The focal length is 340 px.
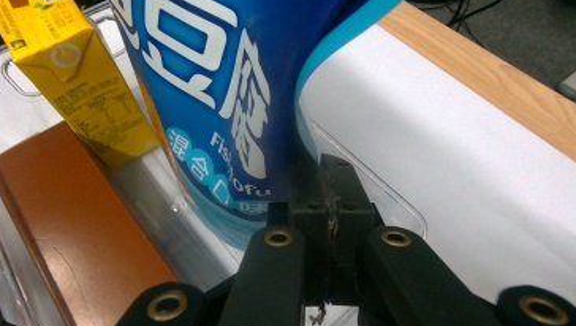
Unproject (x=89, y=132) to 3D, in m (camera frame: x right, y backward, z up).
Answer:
(-0.126, -0.214, 0.019)

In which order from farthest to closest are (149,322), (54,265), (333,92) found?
1. (333,92)
2. (54,265)
3. (149,322)

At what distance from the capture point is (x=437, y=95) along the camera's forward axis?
0.30 m

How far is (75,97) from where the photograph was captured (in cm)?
19.4

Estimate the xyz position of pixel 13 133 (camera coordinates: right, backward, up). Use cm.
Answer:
(-21.2, -25.9, 2.3)

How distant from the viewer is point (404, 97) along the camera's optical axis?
30.0cm

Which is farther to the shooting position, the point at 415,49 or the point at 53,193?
the point at 415,49

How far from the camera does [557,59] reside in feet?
4.02

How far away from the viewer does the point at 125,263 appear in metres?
0.16

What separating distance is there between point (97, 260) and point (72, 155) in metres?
0.07

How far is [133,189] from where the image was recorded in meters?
0.25

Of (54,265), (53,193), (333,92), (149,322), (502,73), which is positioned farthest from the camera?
(502,73)

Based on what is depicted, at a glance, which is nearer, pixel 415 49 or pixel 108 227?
pixel 108 227

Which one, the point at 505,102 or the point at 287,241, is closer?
the point at 287,241

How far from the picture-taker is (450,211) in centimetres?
24.3

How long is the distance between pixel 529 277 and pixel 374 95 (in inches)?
6.86

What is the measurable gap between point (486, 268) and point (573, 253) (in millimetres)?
60

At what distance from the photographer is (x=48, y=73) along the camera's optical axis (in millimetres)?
175

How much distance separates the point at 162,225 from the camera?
9.25 inches

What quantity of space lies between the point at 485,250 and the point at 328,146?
0.427 ft

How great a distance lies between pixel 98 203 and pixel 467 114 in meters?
0.28

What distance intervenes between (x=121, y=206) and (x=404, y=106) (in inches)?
9.09

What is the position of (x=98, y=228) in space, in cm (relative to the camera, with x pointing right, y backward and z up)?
(-9.6, -17.1, -3.3)
